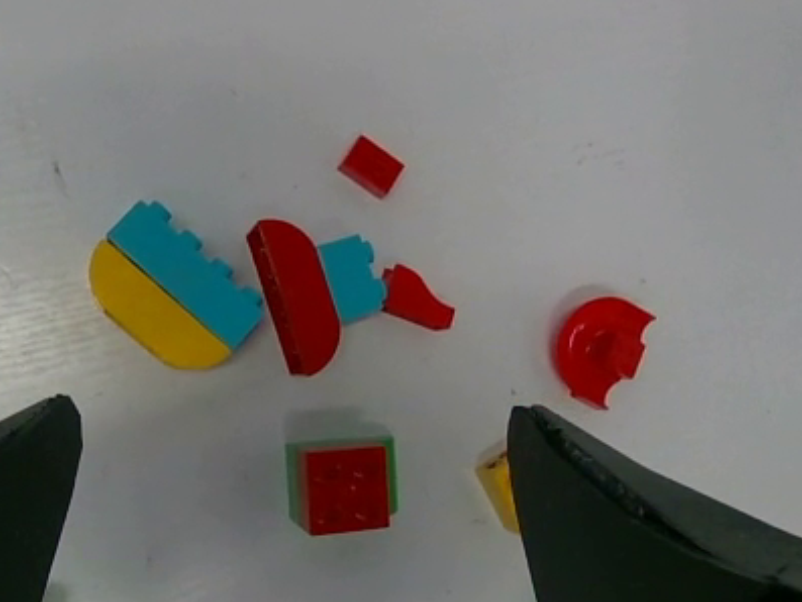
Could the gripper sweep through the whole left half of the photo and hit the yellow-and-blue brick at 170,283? Yes.
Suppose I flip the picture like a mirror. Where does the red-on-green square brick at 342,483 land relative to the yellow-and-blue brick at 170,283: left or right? Left.
